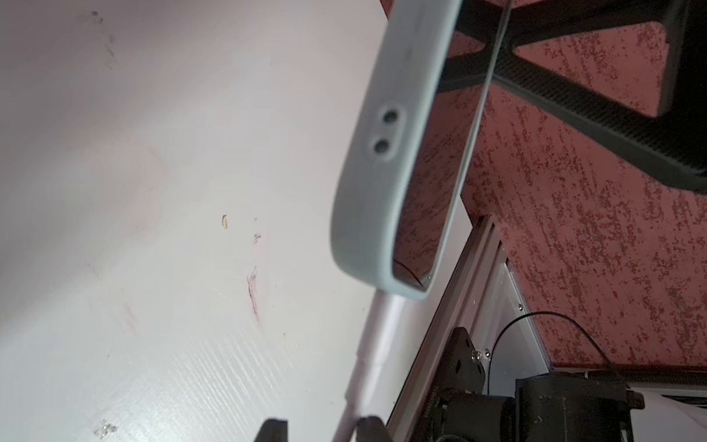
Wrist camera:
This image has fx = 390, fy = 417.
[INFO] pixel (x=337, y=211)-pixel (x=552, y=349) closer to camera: pixel (x=337, y=211)
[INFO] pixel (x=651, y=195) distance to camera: 19.6 in
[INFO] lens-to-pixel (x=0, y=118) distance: 6.1 in
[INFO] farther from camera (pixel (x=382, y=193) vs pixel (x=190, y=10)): pixel (x=190, y=10)
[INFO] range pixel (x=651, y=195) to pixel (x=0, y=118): 24.1 in
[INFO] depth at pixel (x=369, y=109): 2.5 in
